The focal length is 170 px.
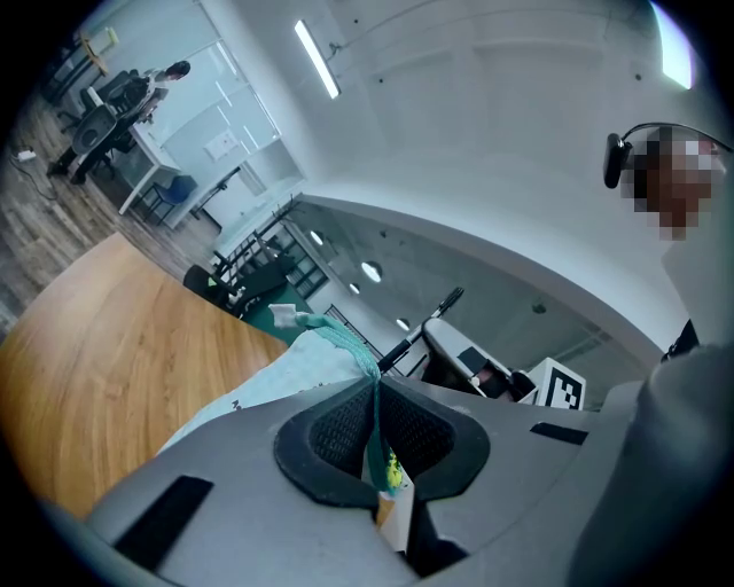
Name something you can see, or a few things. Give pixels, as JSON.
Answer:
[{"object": "pale teal fabric pencil pouch", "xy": [288, 372]}]

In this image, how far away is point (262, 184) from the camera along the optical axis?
4.312 metres

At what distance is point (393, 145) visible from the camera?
8.357ft

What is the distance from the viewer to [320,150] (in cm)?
276.7

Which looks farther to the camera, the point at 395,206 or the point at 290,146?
the point at 290,146

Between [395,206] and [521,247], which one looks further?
[395,206]

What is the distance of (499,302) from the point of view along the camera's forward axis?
127.28 inches

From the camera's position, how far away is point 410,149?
242.4 centimetres

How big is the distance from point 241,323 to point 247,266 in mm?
2355

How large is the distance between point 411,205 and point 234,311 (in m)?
1.936

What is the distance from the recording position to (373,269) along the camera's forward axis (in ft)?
12.128

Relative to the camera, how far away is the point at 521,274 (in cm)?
100.7

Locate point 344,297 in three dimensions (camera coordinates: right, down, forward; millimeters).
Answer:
(-1223, 189, 7474)

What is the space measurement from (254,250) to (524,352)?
6.425 meters

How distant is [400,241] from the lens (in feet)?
13.710

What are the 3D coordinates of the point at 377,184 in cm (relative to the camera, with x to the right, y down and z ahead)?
(7.0, -149.7, 214.5)

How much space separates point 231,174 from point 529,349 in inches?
376.88

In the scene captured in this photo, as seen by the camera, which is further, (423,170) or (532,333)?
(532,333)
